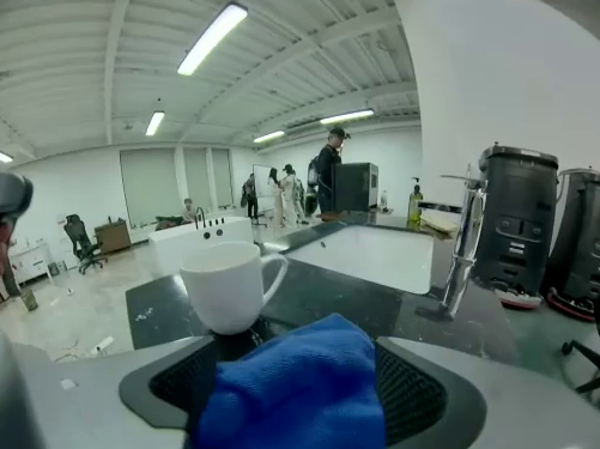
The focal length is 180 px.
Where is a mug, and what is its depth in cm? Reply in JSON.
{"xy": [224, 285], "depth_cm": 15.1}
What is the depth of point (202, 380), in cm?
6.4
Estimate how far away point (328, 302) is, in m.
0.23
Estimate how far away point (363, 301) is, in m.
0.23
